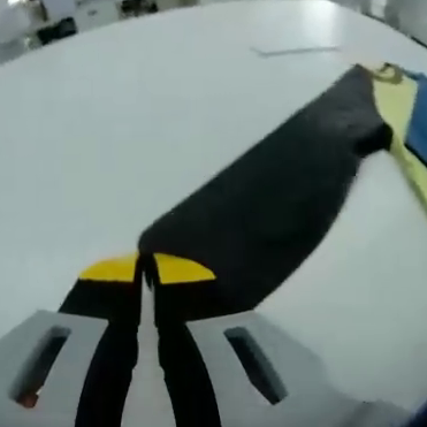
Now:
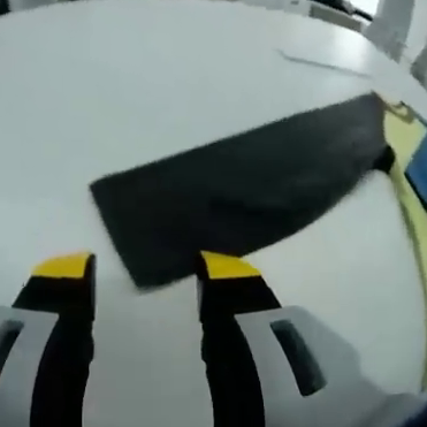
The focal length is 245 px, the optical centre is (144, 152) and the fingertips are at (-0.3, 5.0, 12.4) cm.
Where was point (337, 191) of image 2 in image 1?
[345, 186]
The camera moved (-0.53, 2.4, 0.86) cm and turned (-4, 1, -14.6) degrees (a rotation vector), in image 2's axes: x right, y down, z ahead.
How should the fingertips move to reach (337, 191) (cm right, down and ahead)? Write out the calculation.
In image 1: (345, 186)
Lens distortion: too large to triangulate
Depth by eye ≈ 15.9 cm
Right of the camera ≈ 16.5 cm
Down from the camera ≈ 3.3 cm
Offset = (right, down, depth) − fingertips = (16.5, 3.3, 15.9) − (-0.3, 5.0, 12.4) = (16.8, -1.7, 3.5) cm
If I closed now, would that point be between the fingertips? no
